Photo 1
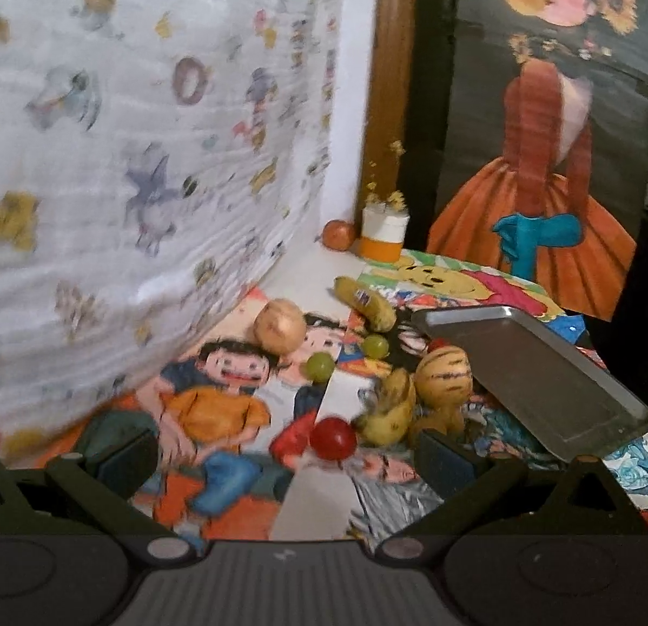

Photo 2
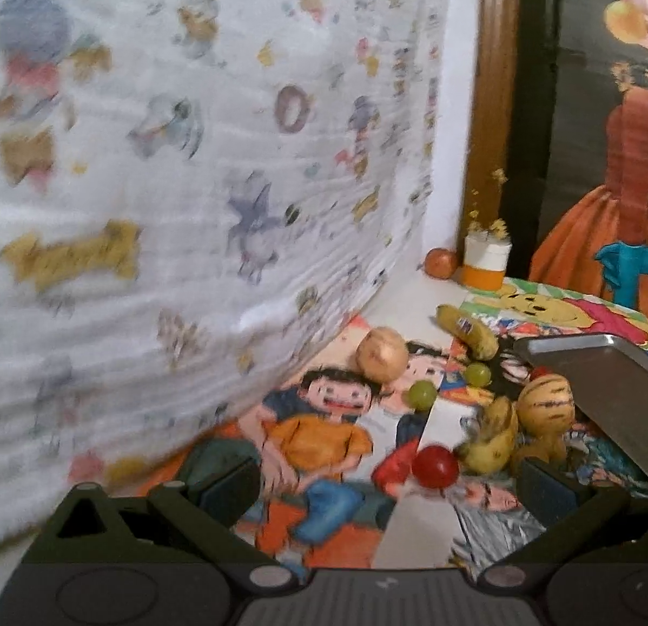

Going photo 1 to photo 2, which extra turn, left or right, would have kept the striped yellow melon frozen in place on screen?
right

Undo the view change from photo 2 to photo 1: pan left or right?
left

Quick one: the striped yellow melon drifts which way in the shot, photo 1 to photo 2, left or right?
right

